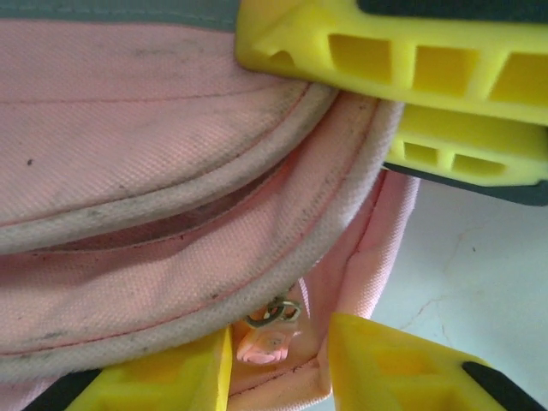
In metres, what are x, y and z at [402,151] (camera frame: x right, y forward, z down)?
(0.028, 0.073, -0.012)

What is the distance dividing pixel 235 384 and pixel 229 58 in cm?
9.1

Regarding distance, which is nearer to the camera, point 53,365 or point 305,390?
point 53,365

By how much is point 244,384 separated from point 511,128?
0.311 feet

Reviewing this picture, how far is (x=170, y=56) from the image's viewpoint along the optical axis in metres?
0.079

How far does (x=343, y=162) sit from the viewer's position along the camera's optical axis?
0.065 m

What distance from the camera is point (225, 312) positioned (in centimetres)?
6.6

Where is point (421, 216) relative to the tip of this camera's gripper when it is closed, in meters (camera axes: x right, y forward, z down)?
(0.099, 0.135, -0.027)

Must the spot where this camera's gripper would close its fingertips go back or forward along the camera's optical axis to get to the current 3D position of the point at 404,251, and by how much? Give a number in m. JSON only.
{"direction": "forward", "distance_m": 0.127}

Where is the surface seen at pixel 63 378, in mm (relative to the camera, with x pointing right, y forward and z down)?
(-38, 61, 32)

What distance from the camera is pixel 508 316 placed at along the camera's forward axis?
234 mm

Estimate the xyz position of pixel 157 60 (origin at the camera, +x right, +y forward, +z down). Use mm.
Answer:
(-28, 78, -34)

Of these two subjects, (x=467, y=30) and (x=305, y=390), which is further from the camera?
(x=305, y=390)

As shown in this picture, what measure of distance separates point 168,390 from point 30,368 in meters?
0.027

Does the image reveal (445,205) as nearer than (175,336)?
No

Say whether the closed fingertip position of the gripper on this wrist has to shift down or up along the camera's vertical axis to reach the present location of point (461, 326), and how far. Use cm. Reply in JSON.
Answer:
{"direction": "down", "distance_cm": 4.6}

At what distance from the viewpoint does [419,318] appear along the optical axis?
8.50 inches

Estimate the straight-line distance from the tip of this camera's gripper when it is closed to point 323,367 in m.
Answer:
0.019

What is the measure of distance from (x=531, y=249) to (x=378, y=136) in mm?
258

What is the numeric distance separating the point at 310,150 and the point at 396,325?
0.593 ft

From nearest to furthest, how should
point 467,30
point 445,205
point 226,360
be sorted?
point 467,30
point 226,360
point 445,205

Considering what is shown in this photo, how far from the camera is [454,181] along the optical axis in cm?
7.9

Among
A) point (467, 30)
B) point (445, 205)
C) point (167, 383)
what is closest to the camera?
point (467, 30)

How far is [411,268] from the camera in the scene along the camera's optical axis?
22.0cm

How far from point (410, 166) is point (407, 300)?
0.164m

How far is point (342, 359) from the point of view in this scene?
0.076 m

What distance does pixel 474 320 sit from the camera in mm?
226
